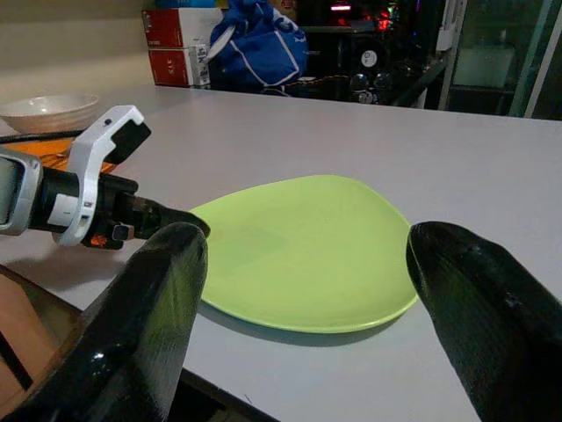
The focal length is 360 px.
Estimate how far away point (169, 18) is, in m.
0.99
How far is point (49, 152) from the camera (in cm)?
50.3
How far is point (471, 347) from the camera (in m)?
0.07
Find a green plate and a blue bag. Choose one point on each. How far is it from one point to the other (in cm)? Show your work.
Green plate: at (307, 251), depth ≈ 30.2 cm
Blue bag: at (258, 46), depth ≈ 97.4 cm
Difference across the image ≈ 48.5 cm
Depth difference = 97.4 - 30.2 = 67.2 cm
Straight-line distance = √(difference across the image² + depth difference²) = √(48.5² + 67.2²) = 82.9 cm
